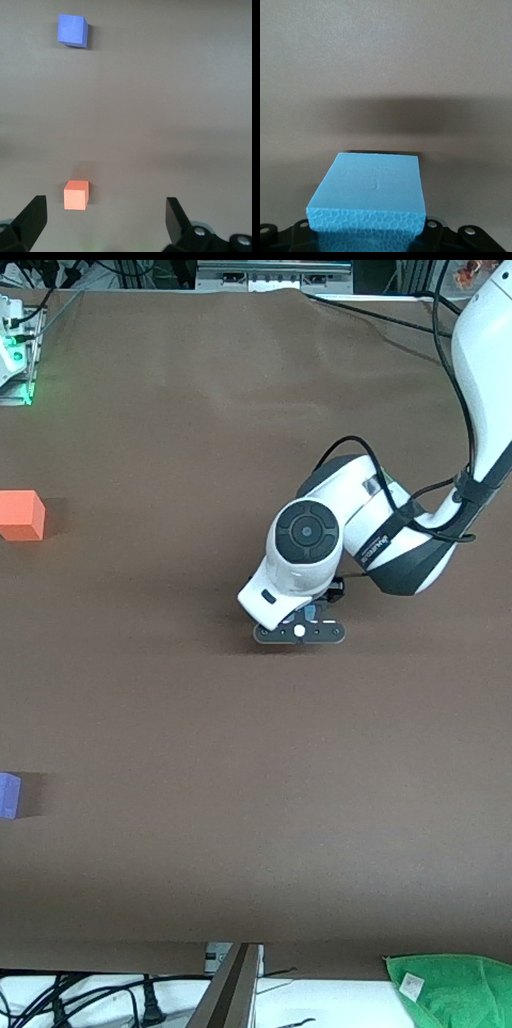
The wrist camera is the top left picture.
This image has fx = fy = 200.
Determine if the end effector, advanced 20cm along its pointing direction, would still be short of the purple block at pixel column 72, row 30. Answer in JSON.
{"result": true}
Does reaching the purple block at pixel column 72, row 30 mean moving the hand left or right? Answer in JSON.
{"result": "left"}
